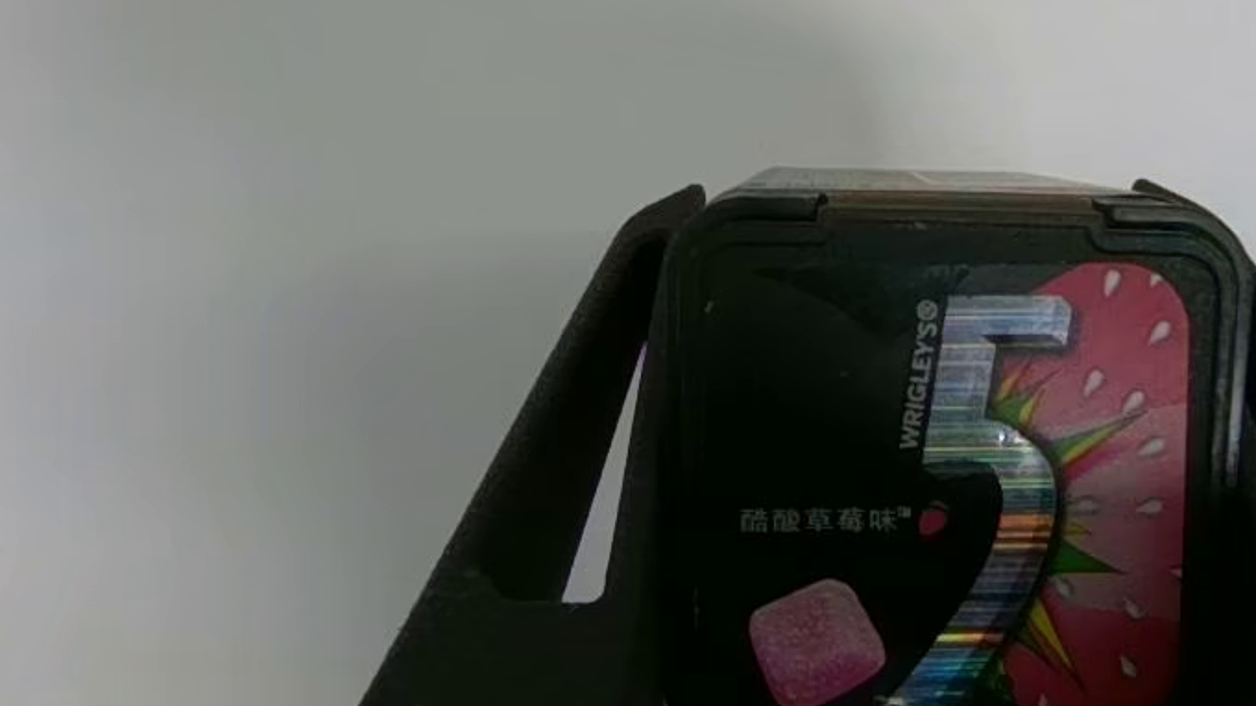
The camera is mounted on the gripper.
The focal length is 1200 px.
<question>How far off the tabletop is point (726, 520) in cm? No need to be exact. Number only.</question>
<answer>12</answer>
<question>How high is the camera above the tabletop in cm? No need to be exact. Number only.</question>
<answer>21</answer>
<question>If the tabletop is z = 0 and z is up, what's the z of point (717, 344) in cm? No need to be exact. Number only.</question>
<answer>12</answer>
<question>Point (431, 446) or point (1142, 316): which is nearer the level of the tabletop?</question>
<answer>point (431, 446)</answer>
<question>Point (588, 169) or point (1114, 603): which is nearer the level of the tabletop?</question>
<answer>point (588, 169)</answer>
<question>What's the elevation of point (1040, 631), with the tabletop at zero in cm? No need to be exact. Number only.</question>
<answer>12</answer>
